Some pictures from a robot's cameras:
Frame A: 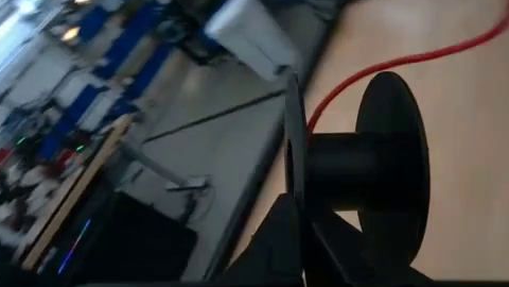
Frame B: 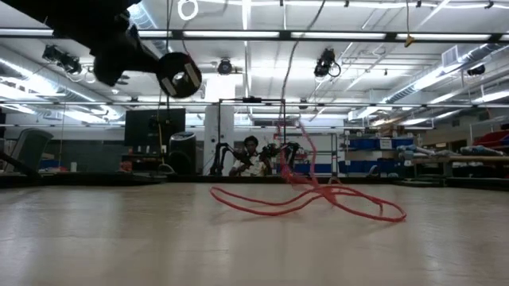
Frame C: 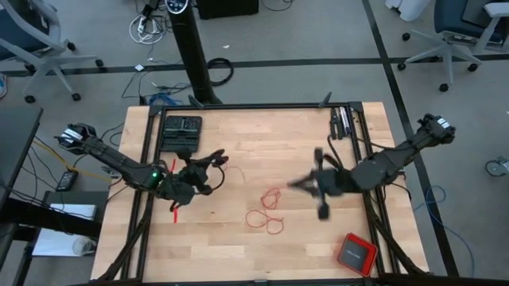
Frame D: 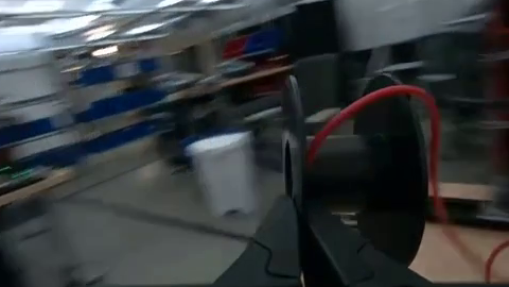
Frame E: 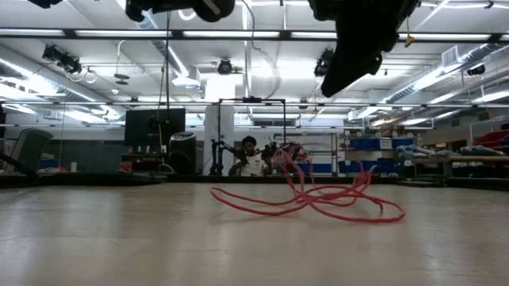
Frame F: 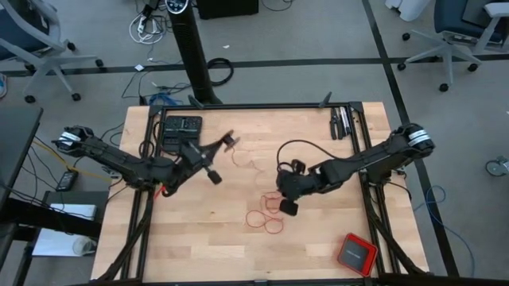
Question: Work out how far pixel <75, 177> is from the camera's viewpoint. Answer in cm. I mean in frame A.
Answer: About 225 centimeters from the camera.

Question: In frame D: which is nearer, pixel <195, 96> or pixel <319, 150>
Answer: Closer: pixel <319, 150>

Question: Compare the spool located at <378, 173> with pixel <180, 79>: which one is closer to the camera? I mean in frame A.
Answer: The spool located at <378, 173>, by the look of it.

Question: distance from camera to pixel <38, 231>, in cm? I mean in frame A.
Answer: Roughly 208 centimeters from the viewpoint.

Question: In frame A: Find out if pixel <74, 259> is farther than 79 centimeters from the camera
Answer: Yes

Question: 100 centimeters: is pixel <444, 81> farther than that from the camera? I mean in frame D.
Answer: Yes

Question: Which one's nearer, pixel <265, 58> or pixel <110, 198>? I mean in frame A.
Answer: Should be pixel <110, 198>.

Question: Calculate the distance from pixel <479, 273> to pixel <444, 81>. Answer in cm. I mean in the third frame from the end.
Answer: Roughly 267 centimeters in a straight line.

